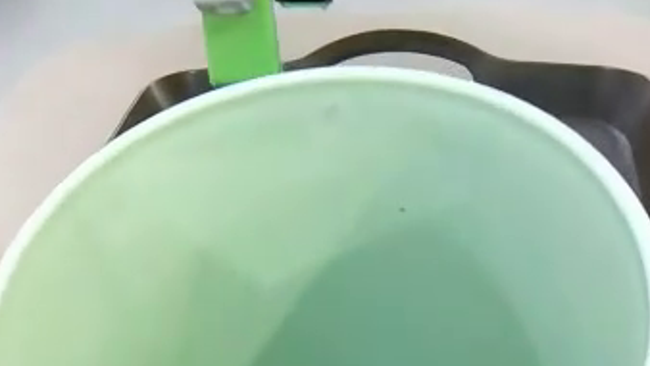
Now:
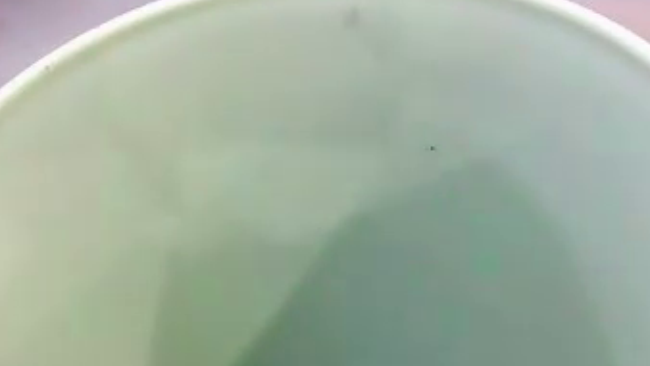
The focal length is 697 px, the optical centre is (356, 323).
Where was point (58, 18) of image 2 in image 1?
[17, 27]
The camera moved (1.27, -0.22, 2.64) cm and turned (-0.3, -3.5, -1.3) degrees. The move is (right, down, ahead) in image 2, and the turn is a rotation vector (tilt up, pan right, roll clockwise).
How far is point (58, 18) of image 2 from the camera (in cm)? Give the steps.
Same point in image 1: (17, 27)
Lens distortion: too large to triangulate
Depth by eye ≈ 262.6 cm
